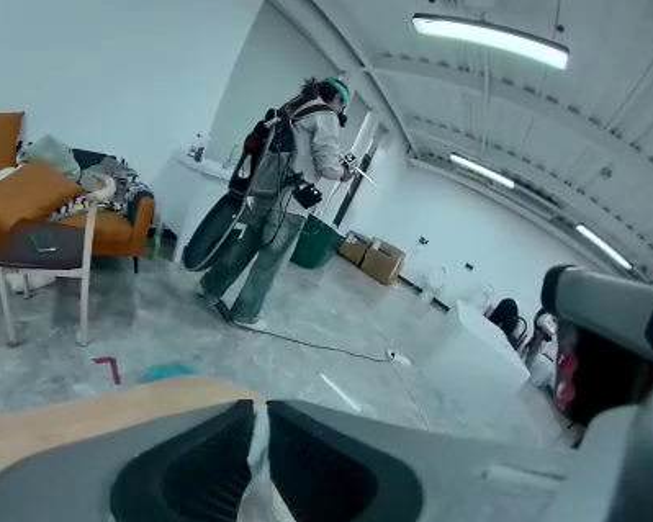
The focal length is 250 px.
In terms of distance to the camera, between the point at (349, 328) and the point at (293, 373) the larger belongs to the point at (349, 328).
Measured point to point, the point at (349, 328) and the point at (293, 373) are 1.0 m apart.
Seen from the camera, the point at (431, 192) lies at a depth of 5.6 m.
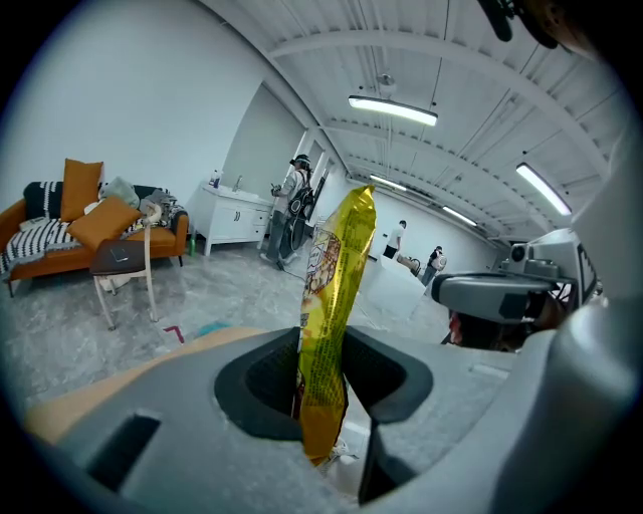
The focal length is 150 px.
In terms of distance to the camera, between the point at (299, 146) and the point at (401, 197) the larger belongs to the point at (401, 197).
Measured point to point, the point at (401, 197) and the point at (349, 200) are 5.7 m apart.
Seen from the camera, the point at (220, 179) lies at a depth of 1.6 m.
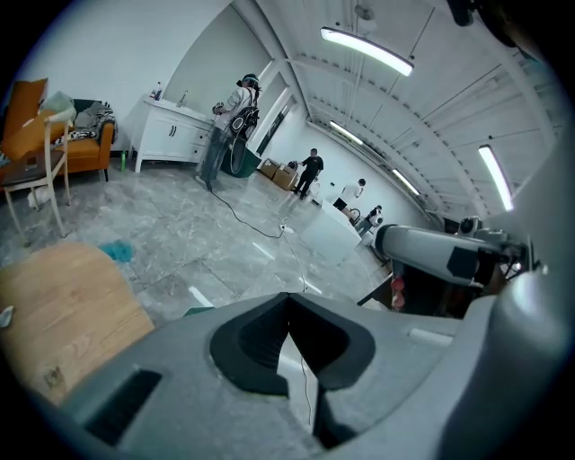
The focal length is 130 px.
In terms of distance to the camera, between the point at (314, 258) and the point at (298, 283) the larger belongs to the point at (314, 258).
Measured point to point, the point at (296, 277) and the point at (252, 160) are 2.4 m apart.
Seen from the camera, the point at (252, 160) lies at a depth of 2.6 m.
